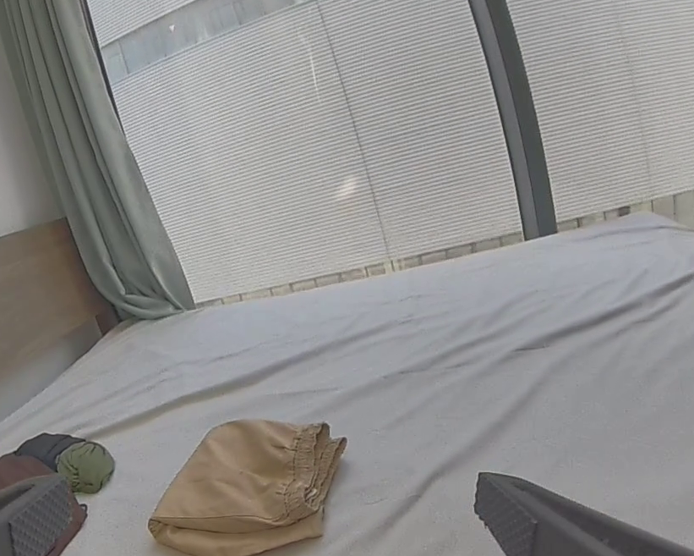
| viewer distance to pixel (357, 426) | 70 cm |
| direct distance pixel (463, 164)–pixel (236, 472) | 124 cm |
| distance camera to pixel (167, 458) | 70 cm |
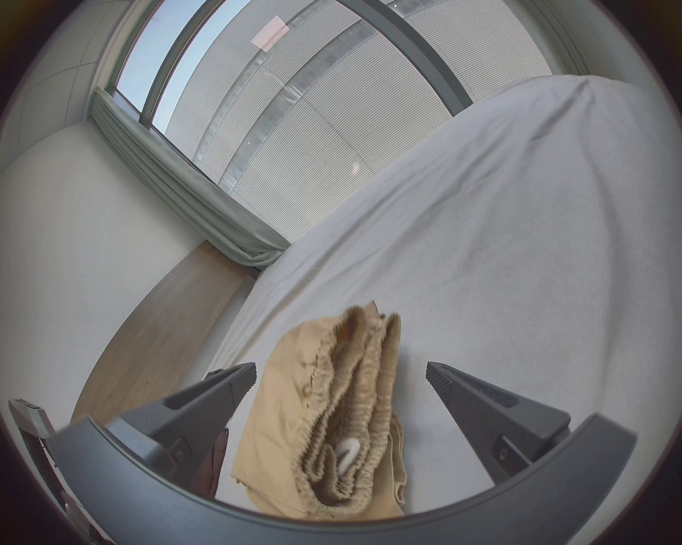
| viewer distance to pixel (232, 213) | 102 cm |
| direct distance pixel (205, 142)–pixel (488, 175) | 144 cm |
| distance camera to pixel (205, 142) | 85 cm |
